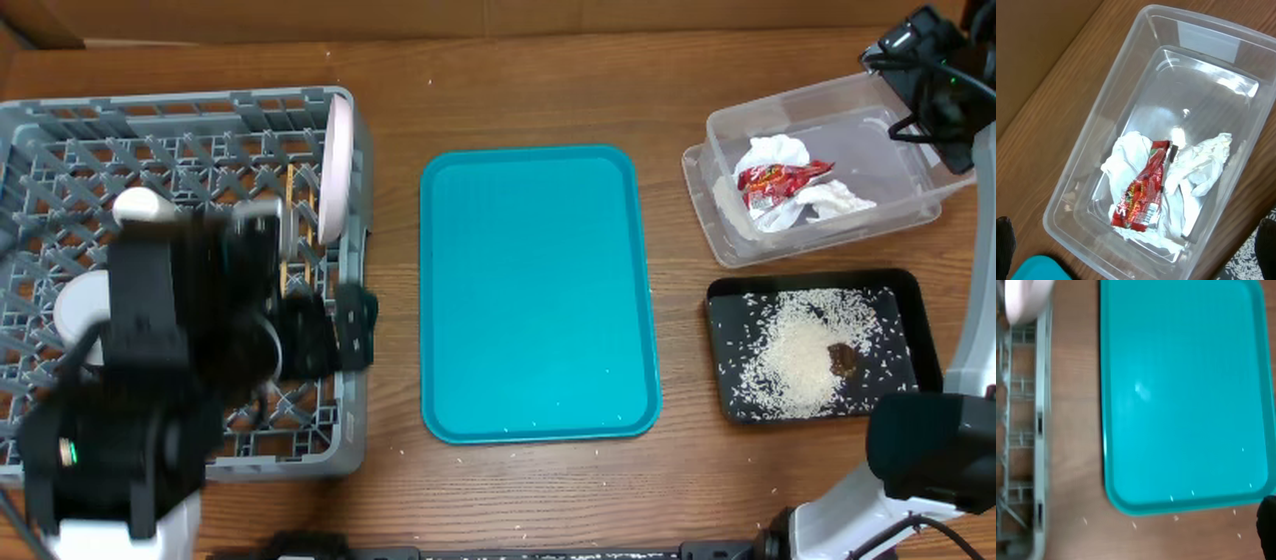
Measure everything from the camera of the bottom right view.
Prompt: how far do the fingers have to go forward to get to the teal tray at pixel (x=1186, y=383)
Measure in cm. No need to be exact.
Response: 36cm

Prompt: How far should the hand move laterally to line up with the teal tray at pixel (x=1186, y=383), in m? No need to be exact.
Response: 0.10m to the right

